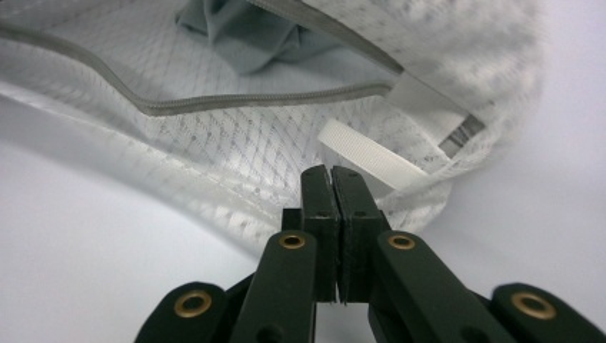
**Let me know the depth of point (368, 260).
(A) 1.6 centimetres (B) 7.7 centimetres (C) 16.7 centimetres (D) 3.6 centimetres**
B

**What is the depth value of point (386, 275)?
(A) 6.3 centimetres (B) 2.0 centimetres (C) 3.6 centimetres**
A

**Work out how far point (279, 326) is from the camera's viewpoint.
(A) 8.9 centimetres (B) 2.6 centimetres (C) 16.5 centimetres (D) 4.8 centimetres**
D

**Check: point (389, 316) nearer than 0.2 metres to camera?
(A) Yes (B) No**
A

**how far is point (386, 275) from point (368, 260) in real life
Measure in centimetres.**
1.4 centimetres.

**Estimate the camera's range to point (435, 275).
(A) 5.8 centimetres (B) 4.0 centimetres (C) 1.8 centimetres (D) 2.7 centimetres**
A

